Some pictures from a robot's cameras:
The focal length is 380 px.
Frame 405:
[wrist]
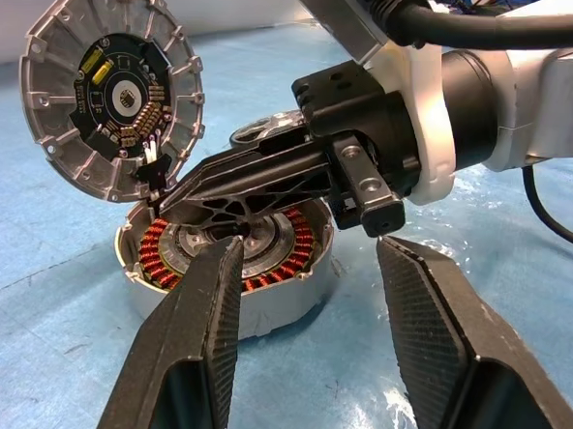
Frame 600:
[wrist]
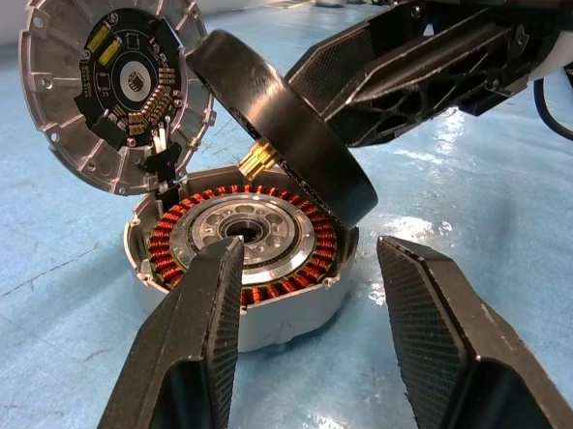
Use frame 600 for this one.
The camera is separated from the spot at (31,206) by 21.0 cm.
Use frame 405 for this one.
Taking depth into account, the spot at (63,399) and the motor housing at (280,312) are 8.3 cm apart.
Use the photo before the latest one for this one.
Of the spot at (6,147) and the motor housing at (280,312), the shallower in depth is the motor housing at (280,312).
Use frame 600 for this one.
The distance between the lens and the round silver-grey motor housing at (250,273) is 13.9 cm.
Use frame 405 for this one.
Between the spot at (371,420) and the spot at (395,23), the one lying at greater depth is the spot at (371,420).
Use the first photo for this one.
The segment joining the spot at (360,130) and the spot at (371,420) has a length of 10.1 cm.
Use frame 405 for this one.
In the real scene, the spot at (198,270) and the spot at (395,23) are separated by 8.4 cm, point to point.
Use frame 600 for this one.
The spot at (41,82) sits 11.1 cm from the camera.
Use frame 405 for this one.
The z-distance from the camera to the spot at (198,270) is 8.2 cm.
